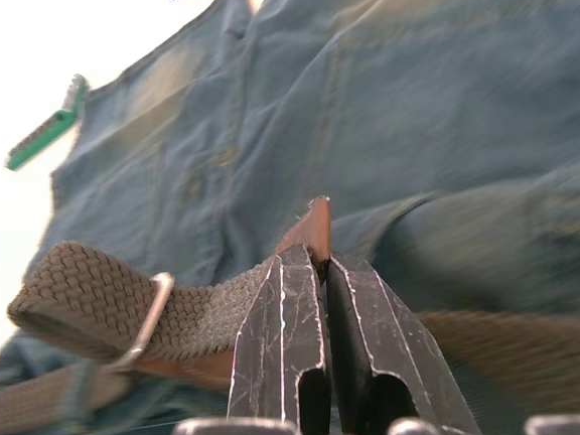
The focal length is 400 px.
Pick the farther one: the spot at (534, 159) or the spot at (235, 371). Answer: The spot at (534, 159), by depth.
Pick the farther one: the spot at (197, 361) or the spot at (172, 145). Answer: The spot at (172, 145), by depth.
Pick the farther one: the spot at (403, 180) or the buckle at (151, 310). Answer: The spot at (403, 180), by depth.
